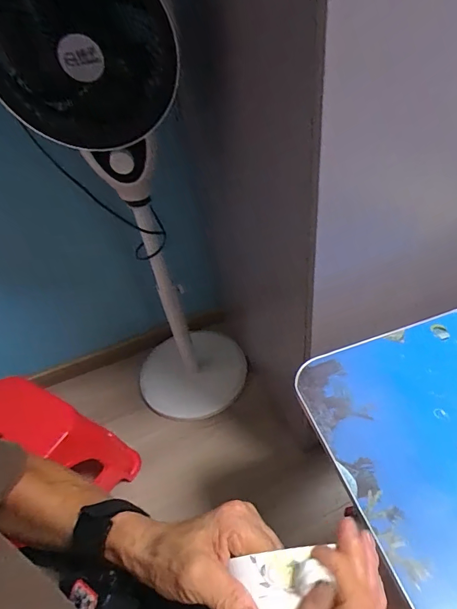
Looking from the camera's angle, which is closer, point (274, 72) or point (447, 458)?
point (447, 458)

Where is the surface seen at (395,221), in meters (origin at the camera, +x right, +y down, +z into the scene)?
(0.285, -0.138, 0.691)

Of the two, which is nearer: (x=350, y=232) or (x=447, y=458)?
(x=447, y=458)

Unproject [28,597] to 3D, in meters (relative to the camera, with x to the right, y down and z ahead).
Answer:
(-0.132, 0.197, 0.274)

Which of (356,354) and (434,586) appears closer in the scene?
(434,586)

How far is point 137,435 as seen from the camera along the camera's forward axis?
1.066 metres

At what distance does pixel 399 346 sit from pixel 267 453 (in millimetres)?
548

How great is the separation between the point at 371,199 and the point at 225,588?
586 millimetres

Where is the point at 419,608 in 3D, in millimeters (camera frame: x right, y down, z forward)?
(182, 292, 352)

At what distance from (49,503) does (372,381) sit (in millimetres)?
402

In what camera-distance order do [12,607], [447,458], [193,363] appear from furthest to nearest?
[193,363], [447,458], [12,607]

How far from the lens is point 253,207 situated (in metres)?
0.900

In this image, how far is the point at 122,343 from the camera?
1205 millimetres

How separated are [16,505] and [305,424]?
76.4cm

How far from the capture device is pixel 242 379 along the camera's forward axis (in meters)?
1.130

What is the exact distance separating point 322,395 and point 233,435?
1.876 feet

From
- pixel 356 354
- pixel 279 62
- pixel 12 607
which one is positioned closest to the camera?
pixel 12 607

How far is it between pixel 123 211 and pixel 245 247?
328 millimetres

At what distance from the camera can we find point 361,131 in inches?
22.15

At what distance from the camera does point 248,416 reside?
107.3 cm

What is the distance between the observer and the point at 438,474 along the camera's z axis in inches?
17.75

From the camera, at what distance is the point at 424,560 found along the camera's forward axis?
1.256 feet

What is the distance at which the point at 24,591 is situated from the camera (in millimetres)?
275
